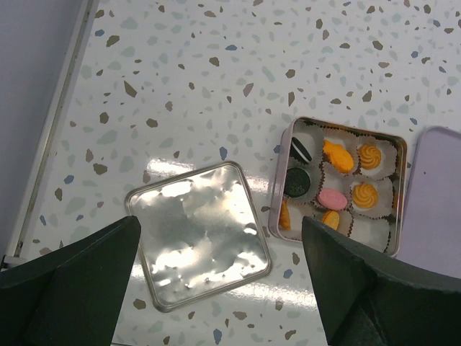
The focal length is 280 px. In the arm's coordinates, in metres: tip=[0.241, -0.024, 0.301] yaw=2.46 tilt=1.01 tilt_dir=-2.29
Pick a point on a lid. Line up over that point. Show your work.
Lid: pixel (194, 234)
Going straight down, the gripper lands at: (215, 222)
Gap right in the picture ≈ -0.031 m
Gap up in the picture ≈ -0.019 m
Picture right, in the arm's axes = (cos(yaw), sin(yaw)) = (cos(2.46), sin(2.46)) = (-0.777, 0.630)
Picture up, in the arm's axes = (-sin(yaw), cos(yaw)) = (-0.630, -0.777)
Move = gap right × picture right + gap up × picture up = -0.031 × (-0.777, 0.630) + (-0.019) × (-0.630, -0.777) = (0.036, -0.005) m
Target = tip + move = (0.241, -0.024) + (0.036, -0.005) = (0.277, -0.029) m
Length of the move = √(0.036² + (-0.005)²) = 0.036 m
Lined up already (within 0.02 m)? 0.036 ≥ 0.02, so no
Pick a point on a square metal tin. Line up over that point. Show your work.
Square metal tin: pixel (276, 189)
Going straight down, the gripper lands at: (215, 222)
Gap right in the picture ≈ 0.092 m
Gap up in the picture ≈ 0.049 m
Picture right, in the arm's axes = (cos(yaw), sin(yaw)) = (cos(2.46), sin(2.46)) = (-0.777, 0.630)
Picture up, in the arm's axes = (-sin(yaw), cos(yaw)) = (-0.630, -0.777)
Move = gap right × picture right + gap up × picture up = 0.092 × (-0.777, 0.630) + 0.049 × (-0.630, -0.777) = (-0.102, 0.020) m
Target = tip + move = (0.241, -0.024) + (-0.102, 0.020) = (0.139, -0.004) m
Length of the move = √((-0.102)² + 0.020²) = 0.104 m
Lined up already (within 0.02 m)? 0.104 ≥ 0.02, so no
